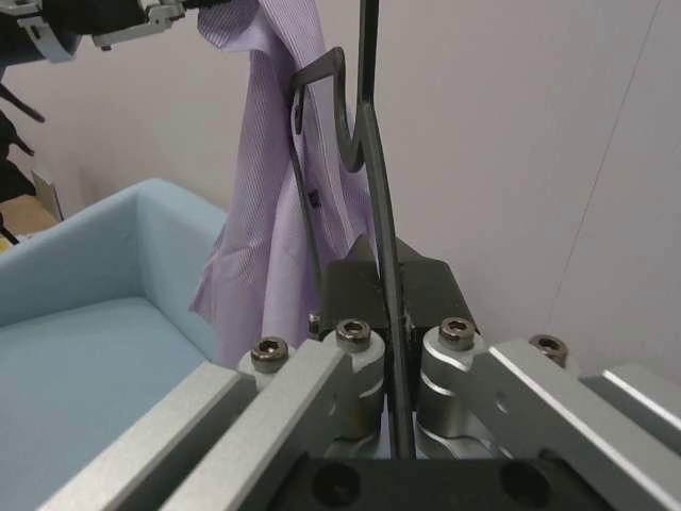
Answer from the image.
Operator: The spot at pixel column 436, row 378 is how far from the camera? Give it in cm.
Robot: 12.0
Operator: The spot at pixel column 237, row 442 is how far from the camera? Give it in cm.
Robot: 7.8
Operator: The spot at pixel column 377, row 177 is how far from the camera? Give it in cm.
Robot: 16.9
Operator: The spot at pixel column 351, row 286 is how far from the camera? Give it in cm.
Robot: 14.9
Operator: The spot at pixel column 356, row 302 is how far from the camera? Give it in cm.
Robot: 14.1
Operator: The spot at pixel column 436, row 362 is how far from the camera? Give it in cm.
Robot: 11.8
